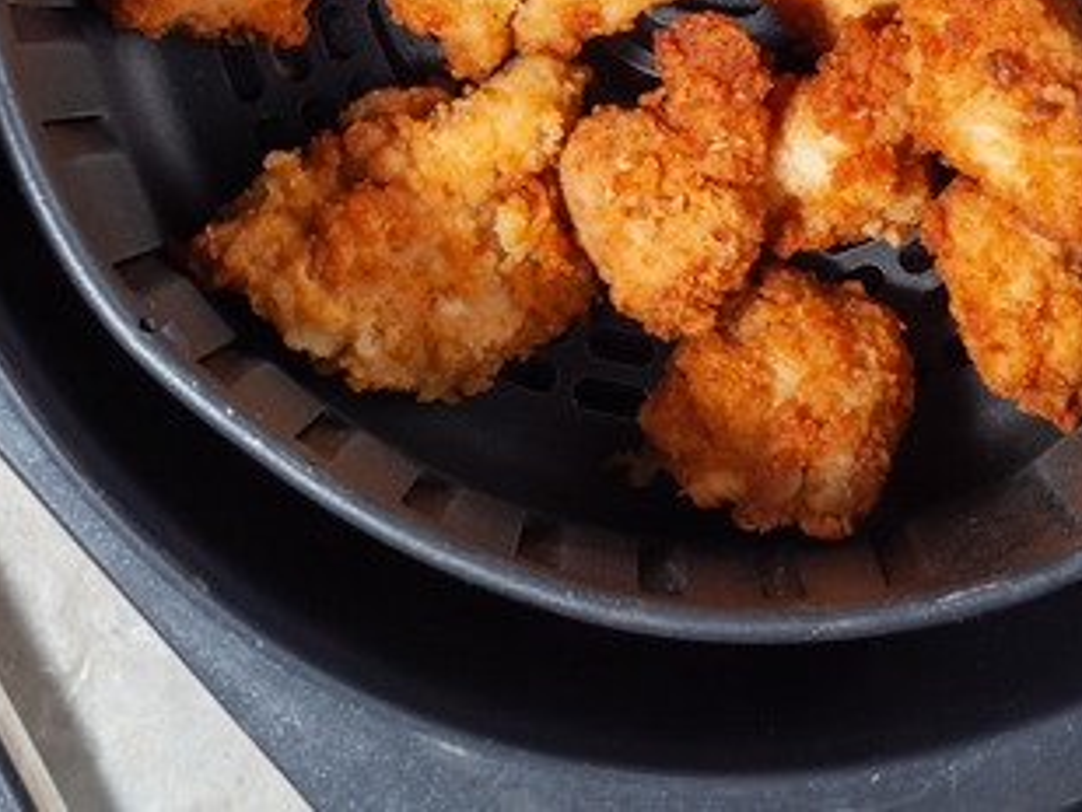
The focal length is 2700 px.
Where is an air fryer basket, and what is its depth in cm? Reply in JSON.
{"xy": [964, 467], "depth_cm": 43.7}
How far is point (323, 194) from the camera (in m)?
0.408
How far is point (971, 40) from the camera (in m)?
0.398
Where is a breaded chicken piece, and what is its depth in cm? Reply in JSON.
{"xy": [414, 236], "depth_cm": 40.6}
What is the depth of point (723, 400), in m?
0.413
